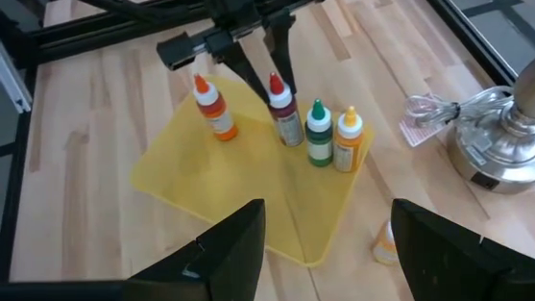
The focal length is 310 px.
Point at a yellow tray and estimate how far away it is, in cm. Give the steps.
Location: (202, 173)
Edges: (167, 125), (344, 206)
Span in the image = √((344 − 167)² + (206 − 125)²) = 195 px
Real span ≈ 25.7 cm
Depth = focal length × real span ÷ span in the image = 310 × 25.7 ÷ 195 = 40.9 cm
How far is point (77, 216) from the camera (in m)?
0.424
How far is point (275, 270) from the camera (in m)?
0.374
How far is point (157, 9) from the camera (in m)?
0.574
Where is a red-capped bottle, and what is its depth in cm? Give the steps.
Location: (282, 102)
Edges: (270, 112), (296, 106)
Span in the image = √((296 − 270)² + (112 − 106)²) = 27 px
Real span ≈ 3.1 cm
Depth = focal length × real span ÷ span in the image = 310 × 3.1 ÷ 27 = 35.6 cm
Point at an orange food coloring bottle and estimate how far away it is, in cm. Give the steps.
Location: (209, 100)
Edges: (202, 112), (223, 101)
Span in the image = √((223 − 202)² + (112 − 101)²) = 24 px
Real span ≈ 3.1 cm
Depth = focal length × real span ÷ span in the image = 310 × 3.1 ÷ 24 = 40.0 cm
